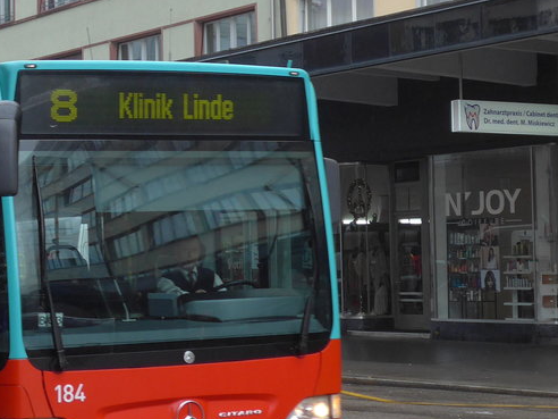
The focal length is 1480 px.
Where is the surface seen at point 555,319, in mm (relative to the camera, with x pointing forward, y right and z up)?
(25525, 4600, -1839)

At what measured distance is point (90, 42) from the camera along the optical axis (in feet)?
116

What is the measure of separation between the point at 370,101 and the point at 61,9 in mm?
11623

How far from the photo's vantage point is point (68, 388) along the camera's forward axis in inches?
316

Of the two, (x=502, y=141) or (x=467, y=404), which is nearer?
(x=467, y=404)

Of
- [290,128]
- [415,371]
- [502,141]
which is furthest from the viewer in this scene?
[502,141]

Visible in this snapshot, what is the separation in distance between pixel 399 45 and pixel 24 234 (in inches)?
618

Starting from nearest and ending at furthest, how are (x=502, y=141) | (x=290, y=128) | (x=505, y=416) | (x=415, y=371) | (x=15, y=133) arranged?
(x=15, y=133) → (x=290, y=128) → (x=505, y=416) → (x=415, y=371) → (x=502, y=141)

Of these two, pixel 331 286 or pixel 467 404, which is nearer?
pixel 331 286

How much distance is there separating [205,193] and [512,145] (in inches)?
708

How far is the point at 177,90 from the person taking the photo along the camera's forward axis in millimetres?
8661

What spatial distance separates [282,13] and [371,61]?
21.6ft

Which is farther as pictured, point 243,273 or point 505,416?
point 505,416

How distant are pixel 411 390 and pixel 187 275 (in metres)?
11.0

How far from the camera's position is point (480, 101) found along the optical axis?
72.8 feet

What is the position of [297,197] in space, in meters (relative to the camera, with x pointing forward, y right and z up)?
(8.95, 0.11, 0.08)

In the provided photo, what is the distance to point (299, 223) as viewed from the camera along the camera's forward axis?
29.2ft

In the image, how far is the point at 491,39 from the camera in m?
21.5

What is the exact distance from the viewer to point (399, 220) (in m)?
28.9

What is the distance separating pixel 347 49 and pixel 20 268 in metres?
16.6

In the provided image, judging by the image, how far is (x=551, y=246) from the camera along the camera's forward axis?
2550cm

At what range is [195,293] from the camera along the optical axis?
333 inches

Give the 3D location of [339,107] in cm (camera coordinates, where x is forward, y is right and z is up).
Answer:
(2930, 118, 200)
